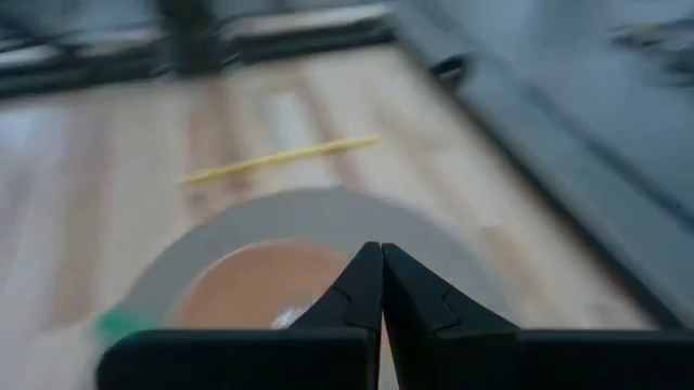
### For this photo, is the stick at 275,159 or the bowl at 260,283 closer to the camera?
The bowl.

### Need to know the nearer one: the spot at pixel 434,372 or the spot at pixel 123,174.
The spot at pixel 434,372.

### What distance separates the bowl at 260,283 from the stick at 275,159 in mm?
199 millimetres.

